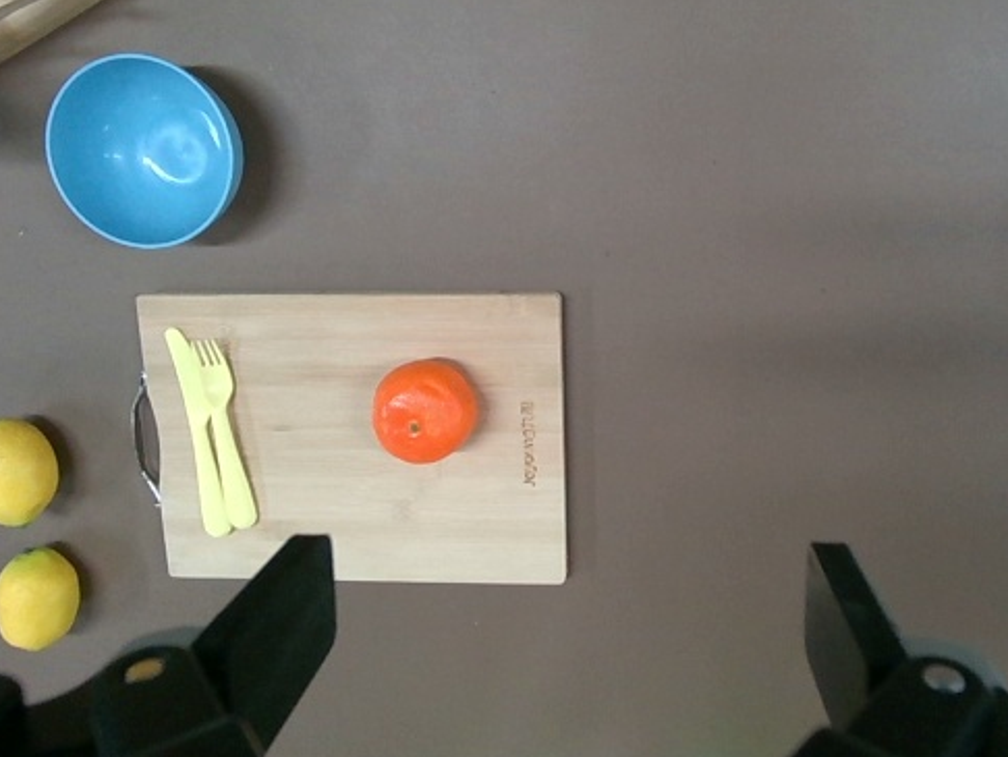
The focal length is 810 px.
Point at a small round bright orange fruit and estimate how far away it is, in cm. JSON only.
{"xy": [424, 407], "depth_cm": 57.2}
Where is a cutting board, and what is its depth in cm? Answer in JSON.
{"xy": [471, 517], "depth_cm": 64.3}
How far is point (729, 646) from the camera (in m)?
0.668
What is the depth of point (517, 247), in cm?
61.7
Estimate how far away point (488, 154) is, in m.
0.605
